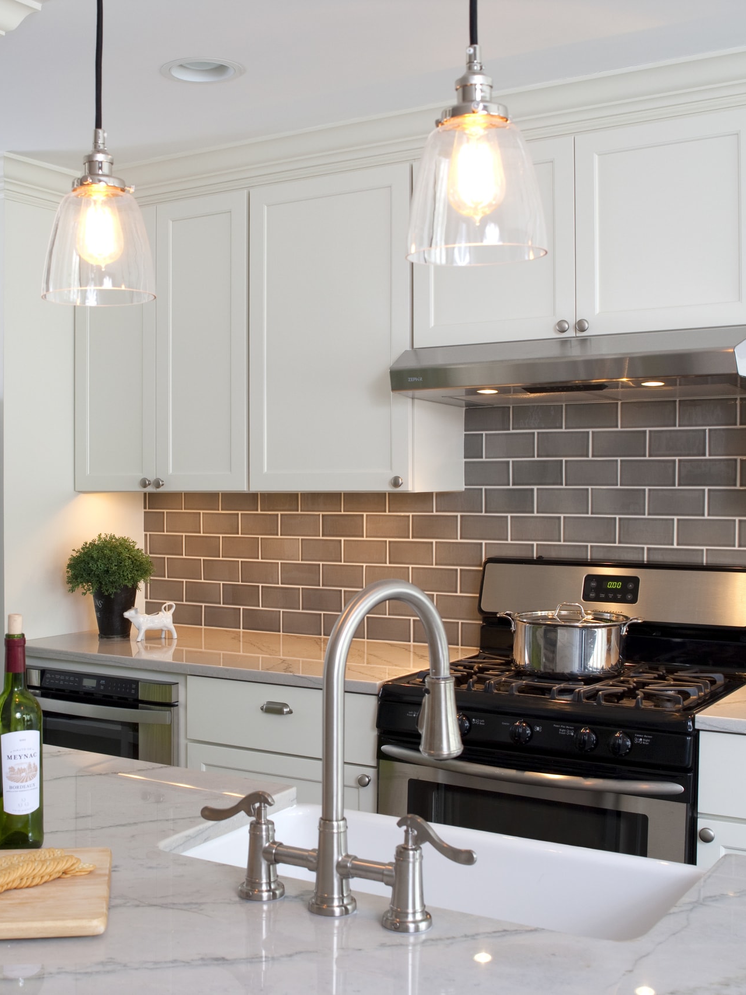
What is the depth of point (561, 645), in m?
2.828
